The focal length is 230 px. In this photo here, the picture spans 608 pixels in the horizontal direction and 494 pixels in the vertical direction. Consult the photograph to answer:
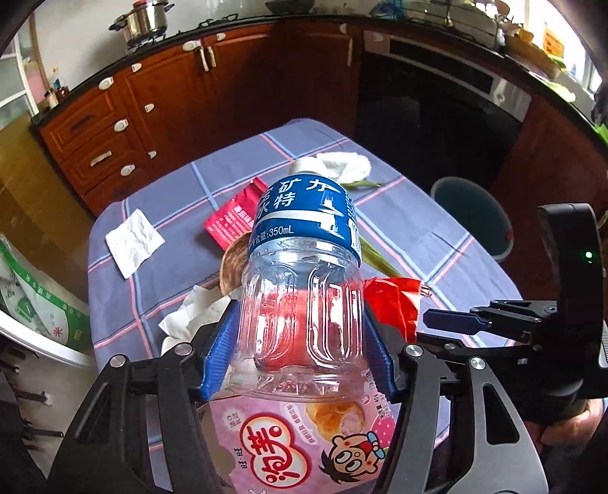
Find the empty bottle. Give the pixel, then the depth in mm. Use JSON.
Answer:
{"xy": [304, 274], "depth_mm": 100}

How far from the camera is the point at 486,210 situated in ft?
1.467

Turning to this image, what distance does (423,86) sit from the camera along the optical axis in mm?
526

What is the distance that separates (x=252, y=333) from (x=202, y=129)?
3.932 ft

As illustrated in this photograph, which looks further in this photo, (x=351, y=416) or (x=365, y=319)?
(x=351, y=416)

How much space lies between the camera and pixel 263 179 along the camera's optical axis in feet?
1.290

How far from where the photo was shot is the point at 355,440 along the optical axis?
0.462ft

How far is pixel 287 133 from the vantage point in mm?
483

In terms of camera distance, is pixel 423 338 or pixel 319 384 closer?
pixel 319 384

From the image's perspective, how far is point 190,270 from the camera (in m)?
0.295

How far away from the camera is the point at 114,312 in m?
0.259

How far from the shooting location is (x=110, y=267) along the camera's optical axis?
11.93 inches

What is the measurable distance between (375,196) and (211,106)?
1.003 m

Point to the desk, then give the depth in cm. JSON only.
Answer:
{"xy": [437, 232], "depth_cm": 31.2}

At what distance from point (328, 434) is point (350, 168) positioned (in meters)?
0.368

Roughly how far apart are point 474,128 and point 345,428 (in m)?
0.757

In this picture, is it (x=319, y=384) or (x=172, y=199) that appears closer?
(x=319, y=384)

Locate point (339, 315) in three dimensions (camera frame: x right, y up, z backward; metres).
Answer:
(0.018, -0.028, -0.094)

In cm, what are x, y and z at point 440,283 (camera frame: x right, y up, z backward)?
(19.0, -4.8, -26.5)
